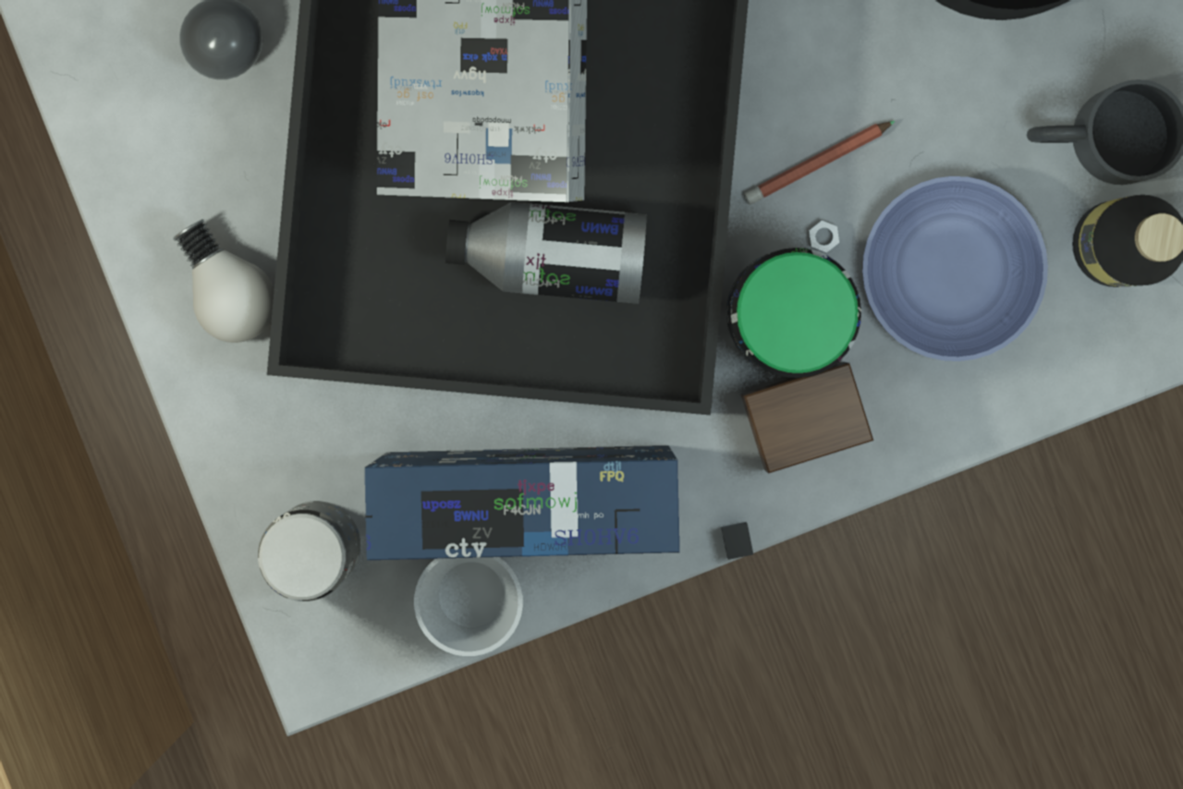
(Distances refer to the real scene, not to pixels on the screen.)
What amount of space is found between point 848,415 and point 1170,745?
94.8 centimetres

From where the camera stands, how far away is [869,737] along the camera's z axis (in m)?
3.621

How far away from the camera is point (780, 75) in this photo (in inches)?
112.12

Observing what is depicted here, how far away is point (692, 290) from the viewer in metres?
2.848

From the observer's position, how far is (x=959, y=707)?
3.620 meters

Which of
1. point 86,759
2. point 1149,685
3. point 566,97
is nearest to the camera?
point 566,97

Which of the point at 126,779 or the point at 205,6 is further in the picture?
the point at 126,779

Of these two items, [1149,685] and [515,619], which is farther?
[1149,685]

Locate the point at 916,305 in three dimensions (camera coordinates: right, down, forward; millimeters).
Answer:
(224, -61, 2846)

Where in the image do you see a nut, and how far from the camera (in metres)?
(834, 234), 2.840 metres

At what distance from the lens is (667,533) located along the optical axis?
2563 millimetres

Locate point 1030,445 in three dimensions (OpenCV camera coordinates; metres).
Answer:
(0.384, 0.045, 3.616)

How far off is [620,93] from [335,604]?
40.4 cm

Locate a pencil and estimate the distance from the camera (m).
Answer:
[816,162], 2.840 m

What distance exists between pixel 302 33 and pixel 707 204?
30.5 cm

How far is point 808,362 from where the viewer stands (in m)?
2.726

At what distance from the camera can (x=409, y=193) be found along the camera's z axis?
2.765 metres

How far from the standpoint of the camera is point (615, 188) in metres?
2.846

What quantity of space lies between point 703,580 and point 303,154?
2.960ft
